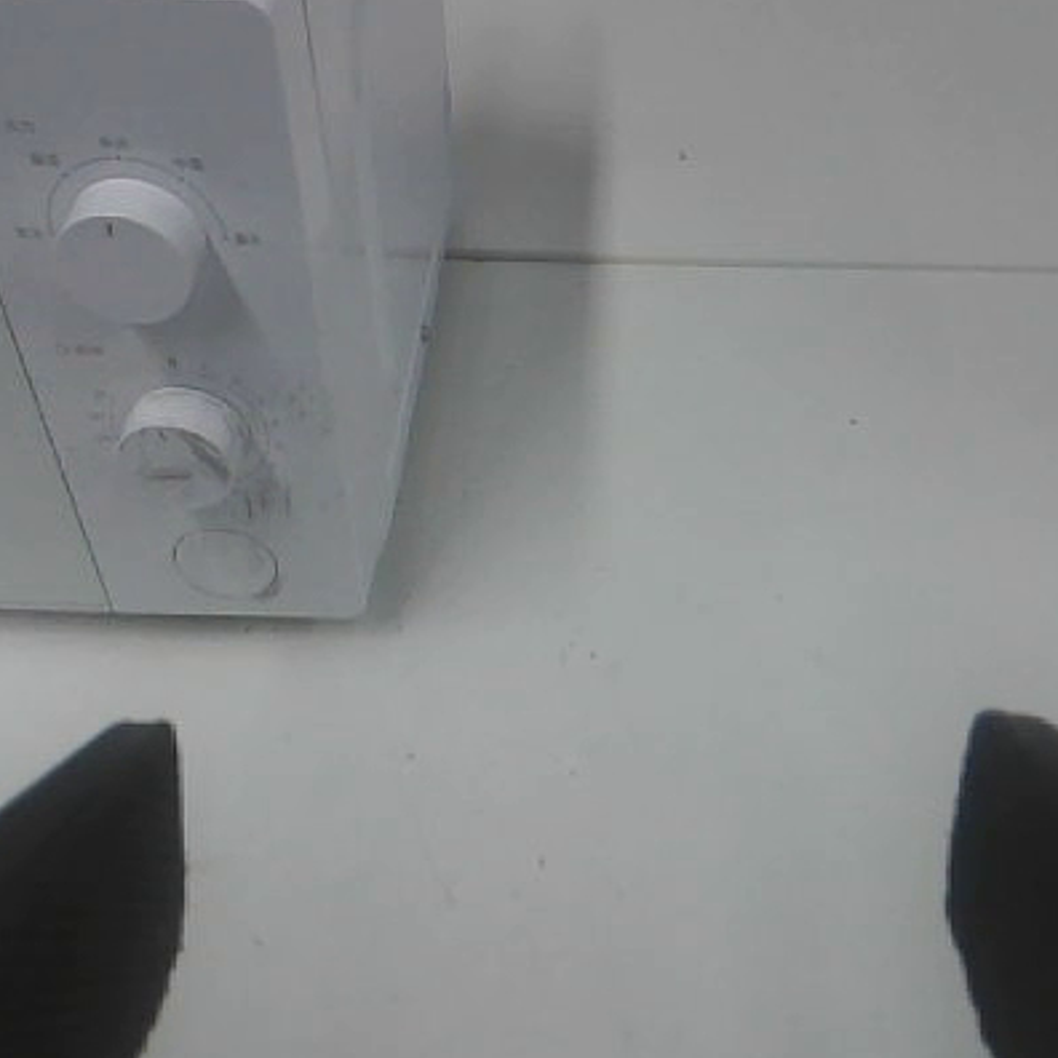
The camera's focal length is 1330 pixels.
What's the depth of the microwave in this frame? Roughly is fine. 354 mm.
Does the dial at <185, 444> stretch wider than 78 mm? No.
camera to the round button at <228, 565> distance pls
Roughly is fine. 466 mm.
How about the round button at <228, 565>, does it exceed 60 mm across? No.
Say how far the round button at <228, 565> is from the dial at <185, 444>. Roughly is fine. 76 mm.
